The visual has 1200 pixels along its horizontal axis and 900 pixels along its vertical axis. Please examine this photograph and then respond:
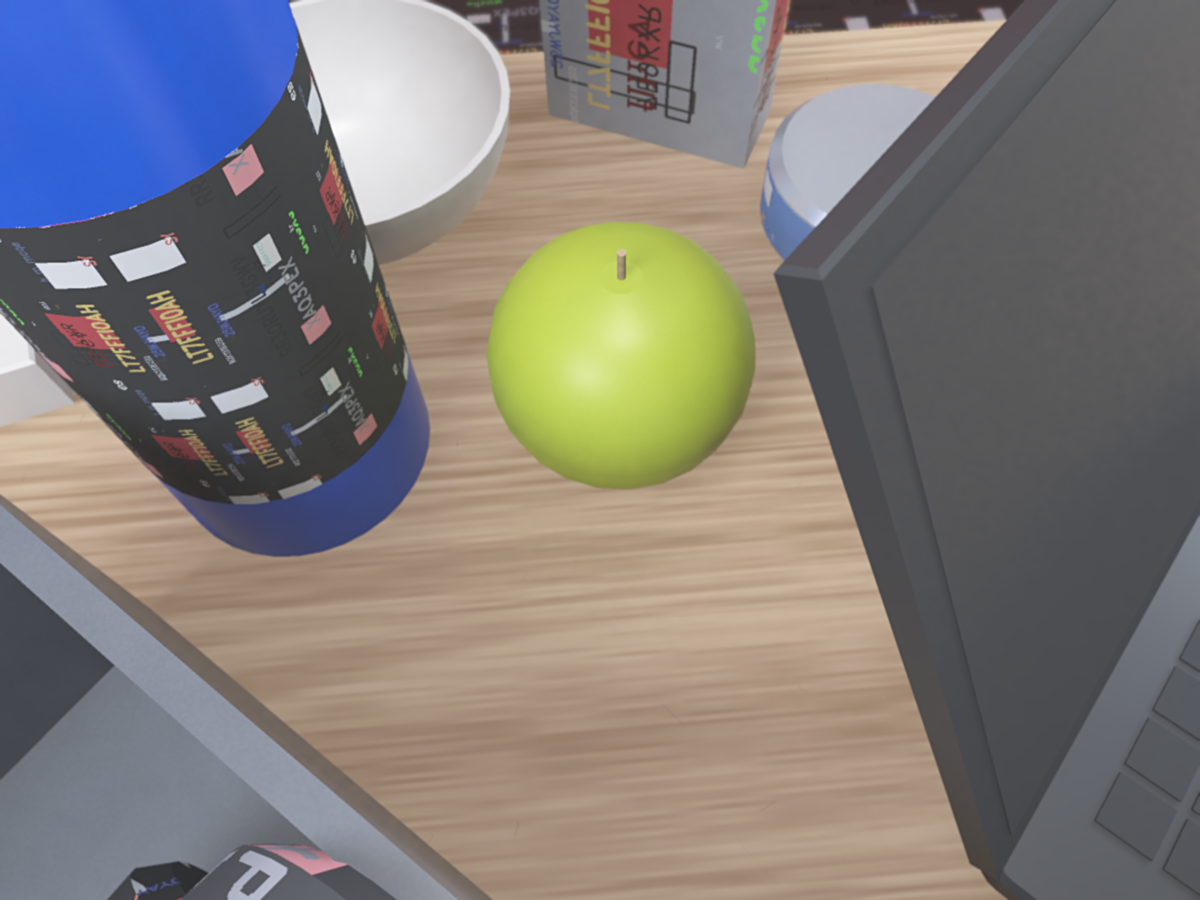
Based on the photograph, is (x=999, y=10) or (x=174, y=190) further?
(x=999, y=10)

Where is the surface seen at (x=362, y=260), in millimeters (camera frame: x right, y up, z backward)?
(-61, 49, -238)

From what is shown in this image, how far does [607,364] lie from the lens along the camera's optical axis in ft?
0.826

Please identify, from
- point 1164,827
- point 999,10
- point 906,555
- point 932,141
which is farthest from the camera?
point 999,10

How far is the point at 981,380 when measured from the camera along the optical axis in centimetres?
16.0

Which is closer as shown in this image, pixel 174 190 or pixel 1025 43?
pixel 1025 43

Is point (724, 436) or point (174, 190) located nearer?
point (174, 190)

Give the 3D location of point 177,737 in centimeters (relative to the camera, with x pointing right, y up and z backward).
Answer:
(-12.5, -8.5, -27.2)

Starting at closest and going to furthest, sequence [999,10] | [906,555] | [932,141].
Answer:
[932,141], [906,555], [999,10]

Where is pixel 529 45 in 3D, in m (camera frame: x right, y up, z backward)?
(-0.140, 0.801, -1.822)

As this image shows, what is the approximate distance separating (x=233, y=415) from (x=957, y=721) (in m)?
0.182

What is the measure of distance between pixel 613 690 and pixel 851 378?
0.565 ft

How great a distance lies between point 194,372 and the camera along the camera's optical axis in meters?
0.211

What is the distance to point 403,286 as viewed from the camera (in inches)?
14.07

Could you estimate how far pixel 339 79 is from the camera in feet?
1.258

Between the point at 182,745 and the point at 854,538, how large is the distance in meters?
0.217

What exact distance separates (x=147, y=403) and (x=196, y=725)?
0.093 meters

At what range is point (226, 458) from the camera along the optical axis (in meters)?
0.244

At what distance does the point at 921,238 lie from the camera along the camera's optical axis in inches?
5.31

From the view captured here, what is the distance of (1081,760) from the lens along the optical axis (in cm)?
25.6

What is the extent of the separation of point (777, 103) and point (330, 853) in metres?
0.357

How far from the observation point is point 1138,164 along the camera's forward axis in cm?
18.4

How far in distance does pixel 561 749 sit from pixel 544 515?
0.251 feet
